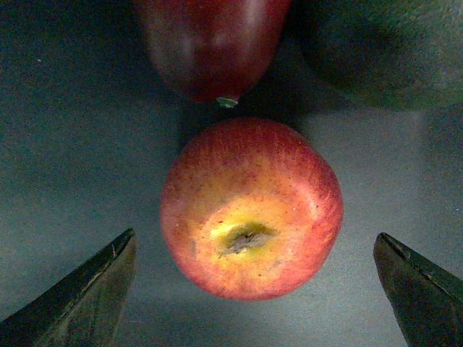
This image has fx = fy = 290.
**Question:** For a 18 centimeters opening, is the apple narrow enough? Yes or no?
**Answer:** yes

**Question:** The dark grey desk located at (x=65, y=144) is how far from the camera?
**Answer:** 16.1 centimeters

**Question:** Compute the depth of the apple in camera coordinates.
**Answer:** 10.1 centimeters

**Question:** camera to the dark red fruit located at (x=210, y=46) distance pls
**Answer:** 9.9 centimeters

